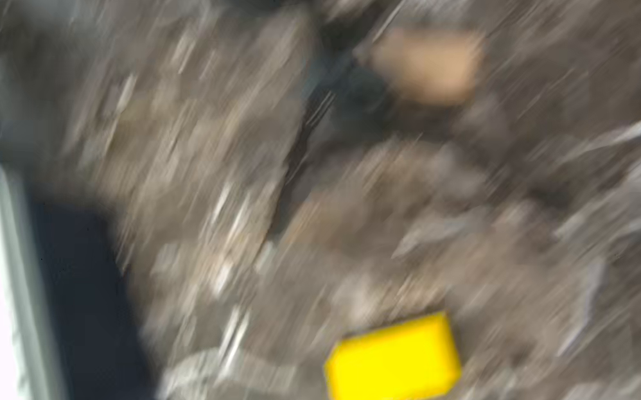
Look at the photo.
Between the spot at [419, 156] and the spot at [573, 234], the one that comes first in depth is the spot at [573, 234].
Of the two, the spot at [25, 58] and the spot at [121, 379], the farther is the spot at [25, 58].
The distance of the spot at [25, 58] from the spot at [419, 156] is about 35.5cm.
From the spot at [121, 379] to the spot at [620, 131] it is 29.7cm.
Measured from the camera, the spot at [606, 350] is 18.5cm away.
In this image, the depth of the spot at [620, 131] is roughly 20.4cm.
